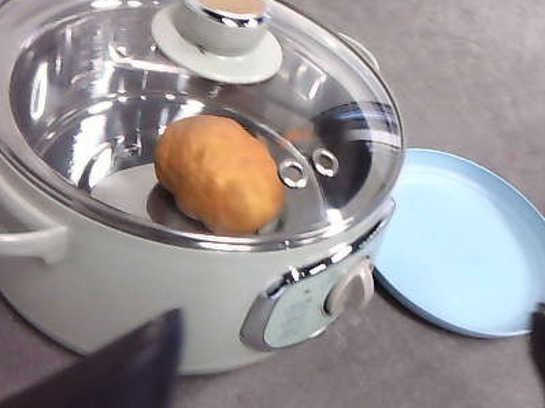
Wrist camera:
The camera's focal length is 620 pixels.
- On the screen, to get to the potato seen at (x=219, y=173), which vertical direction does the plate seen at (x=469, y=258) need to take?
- Up
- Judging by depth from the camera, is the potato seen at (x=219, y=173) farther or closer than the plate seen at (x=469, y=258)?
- Closer
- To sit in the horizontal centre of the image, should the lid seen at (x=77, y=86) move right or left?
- Right
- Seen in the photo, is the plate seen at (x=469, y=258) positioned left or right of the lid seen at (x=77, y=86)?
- Right
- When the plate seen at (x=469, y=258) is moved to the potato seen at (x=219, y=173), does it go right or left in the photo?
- Left
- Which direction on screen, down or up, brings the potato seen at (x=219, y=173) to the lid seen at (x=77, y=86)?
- Up
